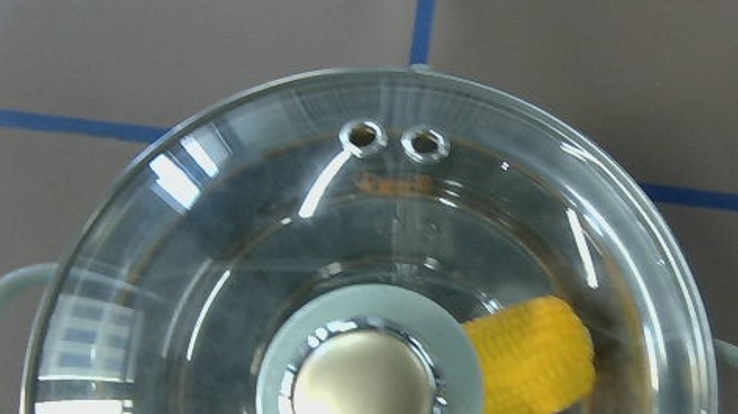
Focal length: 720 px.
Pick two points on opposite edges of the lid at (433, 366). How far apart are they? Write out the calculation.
Real size ≈ 24.0 cm
Endpoints: (27, 366), (712, 366)
Size in the image = 712 - 27 = 685 px
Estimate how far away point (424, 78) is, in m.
0.272
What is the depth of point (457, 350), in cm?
21.9
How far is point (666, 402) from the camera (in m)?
0.264
